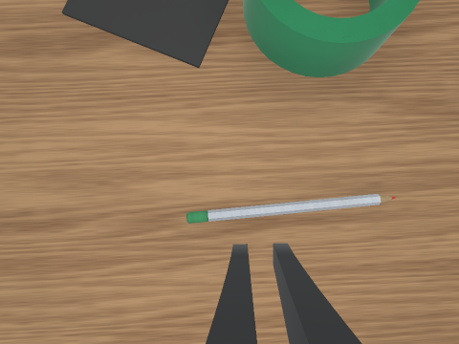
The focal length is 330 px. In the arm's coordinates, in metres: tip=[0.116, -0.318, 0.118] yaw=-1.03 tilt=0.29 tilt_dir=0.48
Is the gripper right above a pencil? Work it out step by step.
Pencil: at (286, 207)
Where the gripper would land: (252, 241)
Gap right in the picture ≈ 0.022 m
Gap up in the picture ≈ 0.021 m
Picture right, in the arm's axes = (cos(yaw), sin(yaw)) = (cos(-1.03), sin(-1.03)) = (0.515, -0.857)
Picture up, in the arm's axes = (-sin(yaw), cos(yaw)) = (0.857, 0.515)
Move = gap right × picture right + gap up × picture up = 0.022 × (0.515, -0.857) + 0.021 × (0.857, 0.515) = (0.029, -0.008) m
New position = tip + move = (0.116, -0.318) + (0.029, -0.008) = (0.145, -0.326) m
Distance to move = √(0.029² + (-0.008)²) = 0.030 m
Lined up (within 0.02 m)? 0.030 ≥ 0.02, so no
